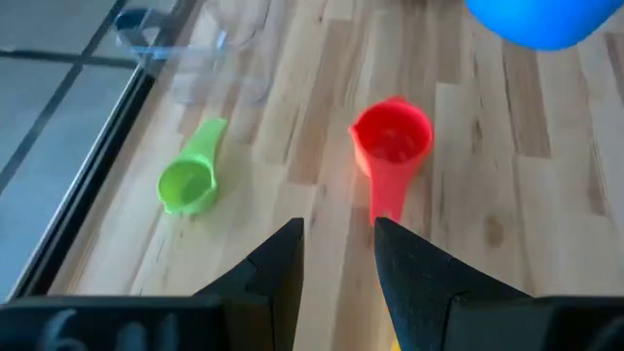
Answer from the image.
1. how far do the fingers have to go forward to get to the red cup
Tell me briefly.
About 276 mm, forward only.
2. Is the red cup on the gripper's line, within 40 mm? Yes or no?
No
